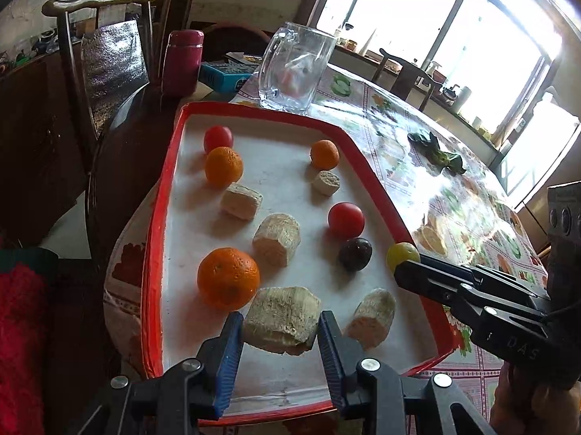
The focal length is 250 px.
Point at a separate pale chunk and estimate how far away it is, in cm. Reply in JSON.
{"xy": [279, 323], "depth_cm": 10.0}
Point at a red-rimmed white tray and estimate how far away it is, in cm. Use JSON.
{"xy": [275, 387], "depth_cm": 13.0}
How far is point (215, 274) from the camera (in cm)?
12.9
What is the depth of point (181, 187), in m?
0.194
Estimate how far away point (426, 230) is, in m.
0.274
